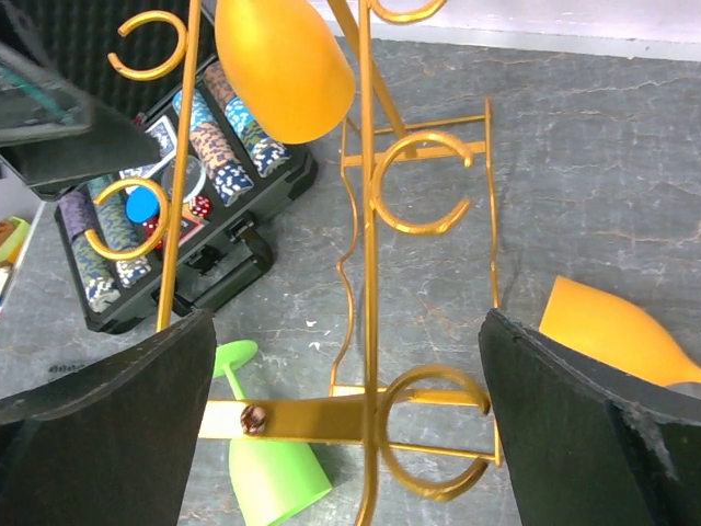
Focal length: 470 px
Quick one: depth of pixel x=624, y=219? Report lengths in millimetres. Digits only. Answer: 430
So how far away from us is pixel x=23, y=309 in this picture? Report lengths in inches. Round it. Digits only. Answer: 27
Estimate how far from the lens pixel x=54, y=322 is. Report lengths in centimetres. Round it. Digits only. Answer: 66
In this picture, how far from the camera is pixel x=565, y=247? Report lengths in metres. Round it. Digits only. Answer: 0.44
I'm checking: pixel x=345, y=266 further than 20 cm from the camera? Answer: yes
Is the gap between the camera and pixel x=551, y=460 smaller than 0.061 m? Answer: no
